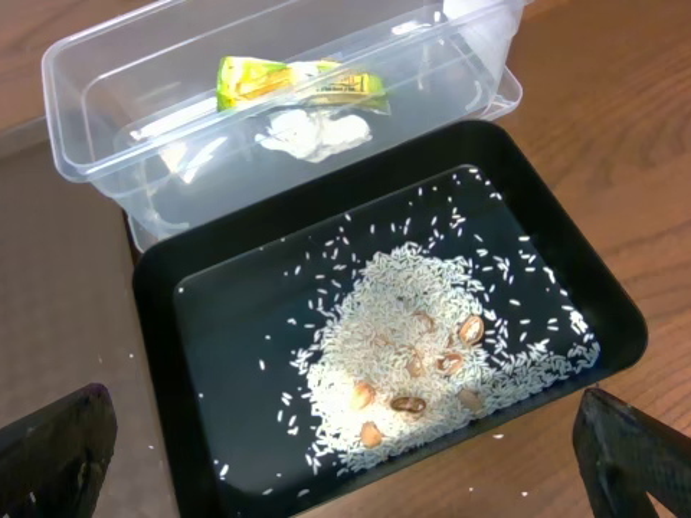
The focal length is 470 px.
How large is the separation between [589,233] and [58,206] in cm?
40.6

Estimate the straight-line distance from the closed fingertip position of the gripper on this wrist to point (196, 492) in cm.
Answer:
21.0

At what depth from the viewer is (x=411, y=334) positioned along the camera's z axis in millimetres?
299

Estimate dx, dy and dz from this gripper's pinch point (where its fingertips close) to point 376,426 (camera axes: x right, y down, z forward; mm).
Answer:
(20, 65, 183)

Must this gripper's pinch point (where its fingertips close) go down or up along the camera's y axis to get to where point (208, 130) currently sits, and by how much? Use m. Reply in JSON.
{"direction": "up", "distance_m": 0.112}

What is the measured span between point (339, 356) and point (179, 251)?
0.131m

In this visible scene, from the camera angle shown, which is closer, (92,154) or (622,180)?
(92,154)

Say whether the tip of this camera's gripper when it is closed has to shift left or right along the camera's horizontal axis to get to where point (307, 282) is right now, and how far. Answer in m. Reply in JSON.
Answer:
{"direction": "left", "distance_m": 0.025}

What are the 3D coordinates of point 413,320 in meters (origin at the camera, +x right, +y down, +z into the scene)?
(0.044, 0.039, 0.303)

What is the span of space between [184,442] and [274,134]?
0.677 feet

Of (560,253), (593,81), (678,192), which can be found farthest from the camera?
(593,81)

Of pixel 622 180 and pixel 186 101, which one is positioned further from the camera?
pixel 186 101

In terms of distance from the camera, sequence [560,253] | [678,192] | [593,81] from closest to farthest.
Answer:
[560,253]
[678,192]
[593,81]

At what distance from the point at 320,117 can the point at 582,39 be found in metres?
0.237

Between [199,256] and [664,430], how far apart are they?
29.7 cm

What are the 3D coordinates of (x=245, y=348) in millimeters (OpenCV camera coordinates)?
(-66, 60, 309)

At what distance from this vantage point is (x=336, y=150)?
0.349m

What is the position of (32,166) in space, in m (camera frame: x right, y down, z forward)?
(-0.274, -0.081, 0.401)

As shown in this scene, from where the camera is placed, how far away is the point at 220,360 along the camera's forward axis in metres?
0.308

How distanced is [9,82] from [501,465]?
0.551 m

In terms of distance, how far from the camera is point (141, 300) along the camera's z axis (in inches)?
12.24

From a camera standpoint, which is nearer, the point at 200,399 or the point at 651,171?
the point at 200,399

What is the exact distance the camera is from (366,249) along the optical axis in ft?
1.079

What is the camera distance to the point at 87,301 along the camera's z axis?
1.106ft

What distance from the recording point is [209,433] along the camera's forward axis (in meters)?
0.289

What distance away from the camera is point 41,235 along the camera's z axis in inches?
14.50

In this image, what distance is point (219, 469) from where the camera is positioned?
280 millimetres
